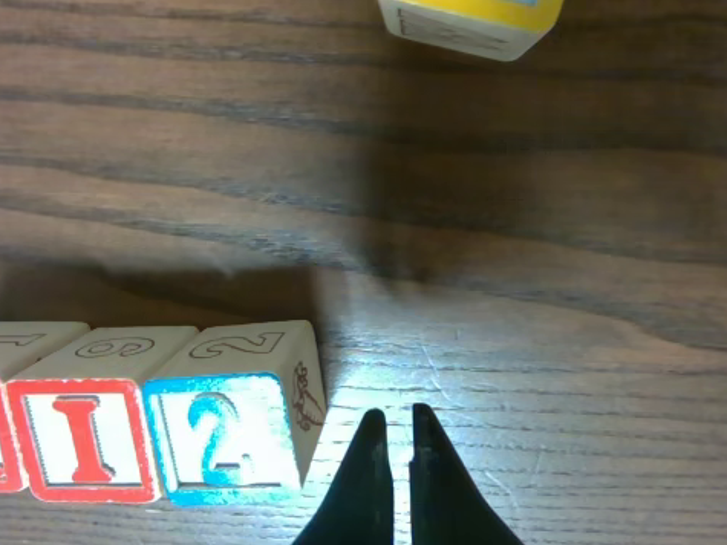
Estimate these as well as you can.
<question>What distance separates the spot at (548, 268) from the camera?</question>
<answer>Approximately 11.7 cm</answer>
<question>At what distance from the camera does the spot at (181, 447) appear?</question>
<answer>Approximately 10.5 cm</answer>
<question>Work out how far the spot at (429, 219) is from the camera's viewpoint.</question>
<answer>Approximately 11.7 cm</answer>
<question>What's the camera's distance to the spot at (456, 40)?</question>
<answer>Approximately 9.8 cm</answer>
<question>I want to know how far the spot at (609, 143) is from the camera.</question>
<answer>Approximately 10.8 cm</answer>
<question>What's the camera depth reading for the spot at (285, 238)?</question>
<answer>Approximately 12.3 cm</answer>
<question>From this vantage point, how far off is the spot at (253, 153)?</question>
<answer>Approximately 11.8 cm</answer>
